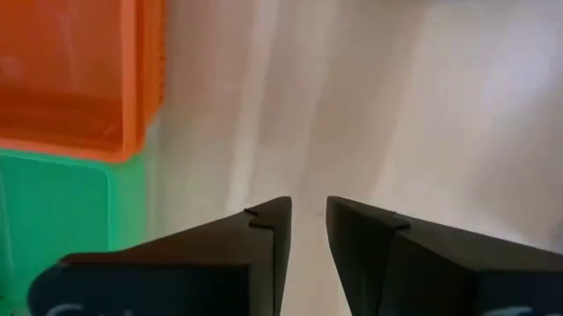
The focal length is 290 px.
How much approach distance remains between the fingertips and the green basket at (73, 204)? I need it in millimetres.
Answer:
59 millimetres
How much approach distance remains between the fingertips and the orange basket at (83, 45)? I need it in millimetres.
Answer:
67 millimetres
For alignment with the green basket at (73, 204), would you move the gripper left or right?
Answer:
Left
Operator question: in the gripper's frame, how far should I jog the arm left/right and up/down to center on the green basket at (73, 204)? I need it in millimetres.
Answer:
142 millimetres left, 31 millimetres down
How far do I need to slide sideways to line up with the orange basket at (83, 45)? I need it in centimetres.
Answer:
11.9 centimetres left
